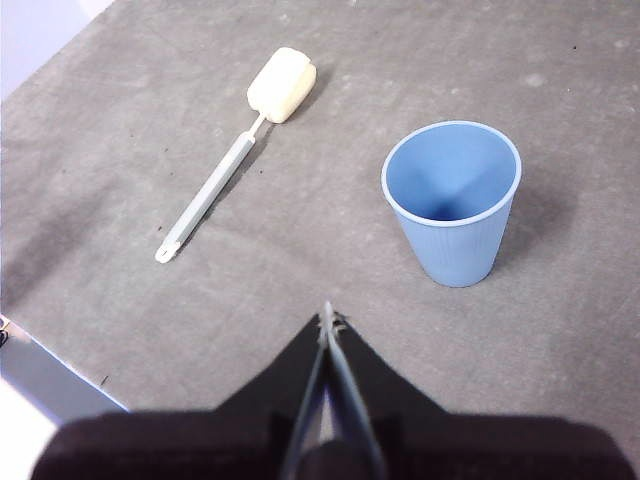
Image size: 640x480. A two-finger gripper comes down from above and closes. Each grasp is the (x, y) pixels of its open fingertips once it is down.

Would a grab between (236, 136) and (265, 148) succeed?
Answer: Yes

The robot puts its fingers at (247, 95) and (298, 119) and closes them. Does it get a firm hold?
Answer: Yes

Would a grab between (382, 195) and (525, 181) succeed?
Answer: Yes

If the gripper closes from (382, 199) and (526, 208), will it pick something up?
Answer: Yes

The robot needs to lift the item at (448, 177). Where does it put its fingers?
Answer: [[382, 204], [526, 187]]

